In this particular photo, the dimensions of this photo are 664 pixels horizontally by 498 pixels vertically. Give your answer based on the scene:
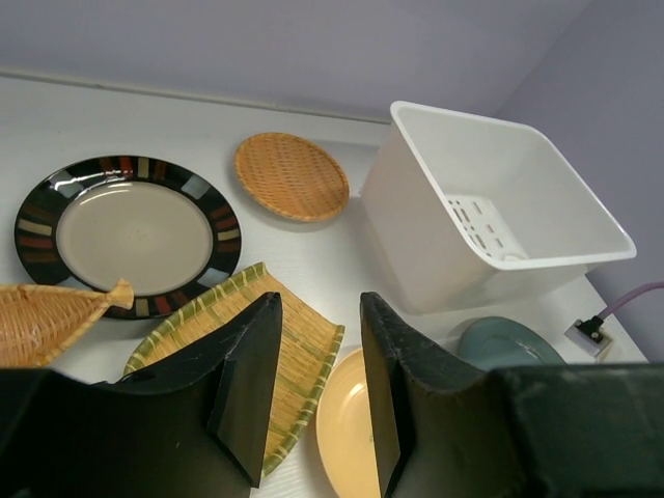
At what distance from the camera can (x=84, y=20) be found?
1.707 ft

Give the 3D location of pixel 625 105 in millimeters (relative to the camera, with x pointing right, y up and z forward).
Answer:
(533, 274, 737)

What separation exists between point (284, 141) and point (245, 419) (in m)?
0.587

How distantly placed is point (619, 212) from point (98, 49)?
0.910 metres

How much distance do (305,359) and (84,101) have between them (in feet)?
1.507

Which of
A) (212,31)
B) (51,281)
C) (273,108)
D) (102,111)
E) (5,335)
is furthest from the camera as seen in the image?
(273,108)

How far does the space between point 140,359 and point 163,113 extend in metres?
0.390

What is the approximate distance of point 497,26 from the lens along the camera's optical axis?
756 mm

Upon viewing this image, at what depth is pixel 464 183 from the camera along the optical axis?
2.381ft

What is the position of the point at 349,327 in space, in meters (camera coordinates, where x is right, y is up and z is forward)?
(0.018, -0.090, 0.505)

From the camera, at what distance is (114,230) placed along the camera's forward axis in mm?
442

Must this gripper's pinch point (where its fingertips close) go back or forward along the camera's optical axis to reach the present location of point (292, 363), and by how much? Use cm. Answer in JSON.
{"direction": "forward", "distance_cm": 28.2}

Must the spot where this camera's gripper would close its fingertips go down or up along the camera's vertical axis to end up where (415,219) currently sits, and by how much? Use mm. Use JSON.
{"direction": "up", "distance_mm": 60}

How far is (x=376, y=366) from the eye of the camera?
0.313 ft

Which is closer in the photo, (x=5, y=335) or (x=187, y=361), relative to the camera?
(x=187, y=361)

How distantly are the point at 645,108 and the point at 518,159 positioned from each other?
245mm

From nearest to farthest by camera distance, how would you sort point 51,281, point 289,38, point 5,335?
point 5,335 < point 51,281 < point 289,38

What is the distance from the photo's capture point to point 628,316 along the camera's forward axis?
753 mm

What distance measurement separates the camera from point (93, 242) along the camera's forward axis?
1.391ft

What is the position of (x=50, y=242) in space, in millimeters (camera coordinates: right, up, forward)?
(-282, 12, 398)

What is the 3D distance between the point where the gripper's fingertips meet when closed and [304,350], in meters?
0.306

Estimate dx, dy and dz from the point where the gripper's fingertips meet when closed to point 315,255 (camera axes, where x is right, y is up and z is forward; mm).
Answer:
(-20, 15, 401)

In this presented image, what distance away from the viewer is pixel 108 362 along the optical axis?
37.3cm

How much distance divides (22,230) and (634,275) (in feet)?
3.047

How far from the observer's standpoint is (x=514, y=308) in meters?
0.650

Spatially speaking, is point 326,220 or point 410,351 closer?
point 410,351
